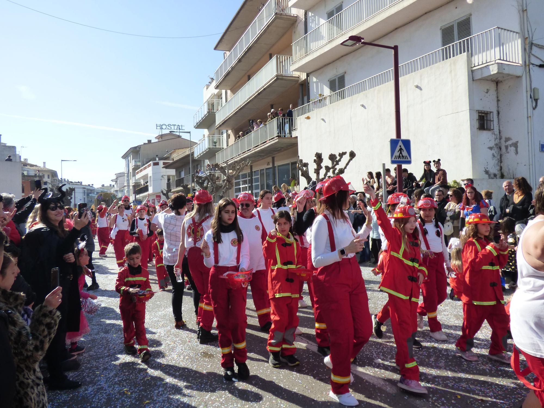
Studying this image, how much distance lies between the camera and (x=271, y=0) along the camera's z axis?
22.3 metres

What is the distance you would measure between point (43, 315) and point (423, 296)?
436 centimetres

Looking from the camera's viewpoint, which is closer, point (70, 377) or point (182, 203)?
point (70, 377)

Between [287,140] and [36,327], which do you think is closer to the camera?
[36,327]

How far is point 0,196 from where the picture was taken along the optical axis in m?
5.07

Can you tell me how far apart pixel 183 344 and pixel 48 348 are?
170cm

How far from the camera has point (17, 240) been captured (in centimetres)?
496

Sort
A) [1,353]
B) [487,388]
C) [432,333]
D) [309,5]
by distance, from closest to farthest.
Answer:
[1,353]
[487,388]
[432,333]
[309,5]

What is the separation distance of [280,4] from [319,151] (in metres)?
9.37

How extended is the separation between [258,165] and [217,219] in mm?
23541

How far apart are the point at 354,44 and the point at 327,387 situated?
12742 millimetres

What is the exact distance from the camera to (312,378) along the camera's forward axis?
4195mm

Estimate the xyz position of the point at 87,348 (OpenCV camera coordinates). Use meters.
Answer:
(-2.51, 1.96, 5.48)

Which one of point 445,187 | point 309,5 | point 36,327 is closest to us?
point 36,327

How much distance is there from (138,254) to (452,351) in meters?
4.04

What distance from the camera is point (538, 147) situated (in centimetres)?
1250

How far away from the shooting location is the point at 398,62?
12781 mm

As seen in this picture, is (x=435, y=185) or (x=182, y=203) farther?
(x=435, y=185)

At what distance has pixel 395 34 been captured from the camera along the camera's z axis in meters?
16.1

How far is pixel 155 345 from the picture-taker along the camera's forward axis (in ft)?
17.8

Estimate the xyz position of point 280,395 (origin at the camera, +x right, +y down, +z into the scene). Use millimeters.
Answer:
(76, 1819, 3818)

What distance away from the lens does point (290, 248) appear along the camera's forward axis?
5012mm

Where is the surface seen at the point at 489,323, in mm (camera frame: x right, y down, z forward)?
(2460, 1348, 4562)
